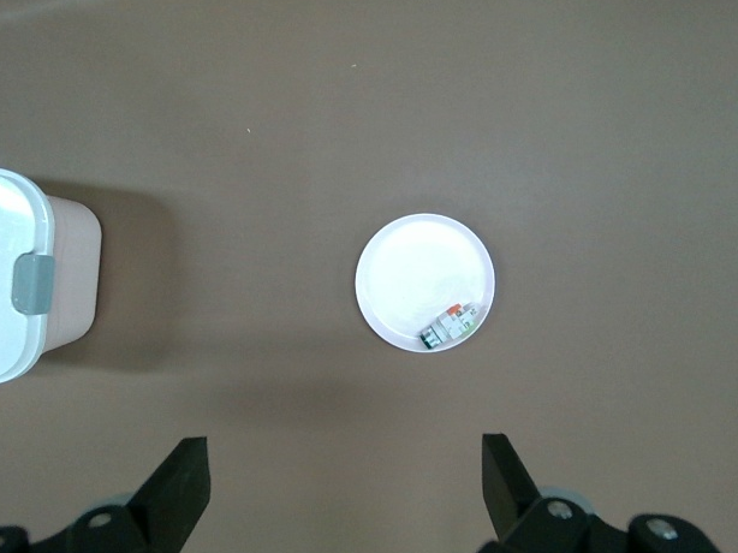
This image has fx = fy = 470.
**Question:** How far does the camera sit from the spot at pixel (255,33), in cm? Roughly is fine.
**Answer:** 64 cm.

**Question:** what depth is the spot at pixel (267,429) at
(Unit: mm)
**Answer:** 662 mm.

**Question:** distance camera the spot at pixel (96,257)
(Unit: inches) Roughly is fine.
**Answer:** 25 in.

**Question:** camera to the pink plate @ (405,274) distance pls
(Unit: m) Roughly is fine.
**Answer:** 0.64 m.

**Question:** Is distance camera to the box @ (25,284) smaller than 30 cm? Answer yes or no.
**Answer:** No.

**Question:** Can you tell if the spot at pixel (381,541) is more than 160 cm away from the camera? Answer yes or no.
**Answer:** No.

